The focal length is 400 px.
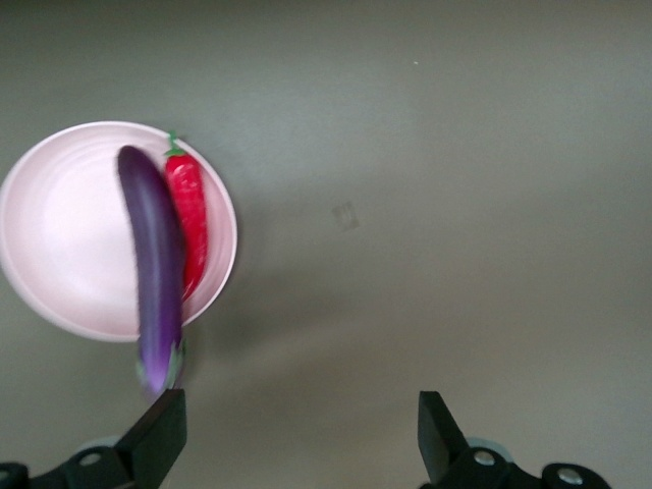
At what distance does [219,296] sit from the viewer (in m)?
0.41

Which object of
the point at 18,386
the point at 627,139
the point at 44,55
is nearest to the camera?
the point at 44,55

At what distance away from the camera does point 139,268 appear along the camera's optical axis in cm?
34.2

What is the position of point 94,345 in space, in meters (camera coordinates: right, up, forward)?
(-0.234, -0.096, 0.390)

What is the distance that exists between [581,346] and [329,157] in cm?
40.1

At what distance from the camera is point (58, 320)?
0.36m

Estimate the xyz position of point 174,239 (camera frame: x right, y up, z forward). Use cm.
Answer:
(-13.6, 0.8, 34.7)

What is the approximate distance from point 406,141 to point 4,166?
0.38 m

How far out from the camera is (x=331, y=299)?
427 mm

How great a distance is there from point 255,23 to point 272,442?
435mm

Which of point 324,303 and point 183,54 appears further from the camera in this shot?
point 324,303

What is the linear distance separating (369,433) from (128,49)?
0.47 meters

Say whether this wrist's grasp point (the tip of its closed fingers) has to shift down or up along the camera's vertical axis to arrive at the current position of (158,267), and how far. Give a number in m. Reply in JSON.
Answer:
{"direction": "up", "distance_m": 0.046}

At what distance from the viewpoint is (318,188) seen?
0.40 meters

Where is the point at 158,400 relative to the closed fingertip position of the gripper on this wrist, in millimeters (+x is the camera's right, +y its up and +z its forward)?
(-49, 9, -27)

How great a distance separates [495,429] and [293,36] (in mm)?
511

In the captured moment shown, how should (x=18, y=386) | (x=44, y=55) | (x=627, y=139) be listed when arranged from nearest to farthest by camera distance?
(x=44, y=55), (x=18, y=386), (x=627, y=139)

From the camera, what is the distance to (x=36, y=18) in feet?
1.09

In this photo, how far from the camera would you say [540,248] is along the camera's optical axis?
1.523 feet

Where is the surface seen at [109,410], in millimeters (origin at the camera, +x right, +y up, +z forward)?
(-226, -166, 403)

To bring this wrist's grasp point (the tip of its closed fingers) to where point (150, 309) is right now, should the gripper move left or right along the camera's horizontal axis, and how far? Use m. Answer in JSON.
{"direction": "left", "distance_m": 0.144}

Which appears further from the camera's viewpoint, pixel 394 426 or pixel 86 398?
pixel 394 426

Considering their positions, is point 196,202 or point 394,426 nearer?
point 196,202

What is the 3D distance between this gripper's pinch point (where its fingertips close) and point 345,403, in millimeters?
311

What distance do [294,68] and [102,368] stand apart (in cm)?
35.3

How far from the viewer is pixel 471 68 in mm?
411

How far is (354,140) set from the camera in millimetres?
401
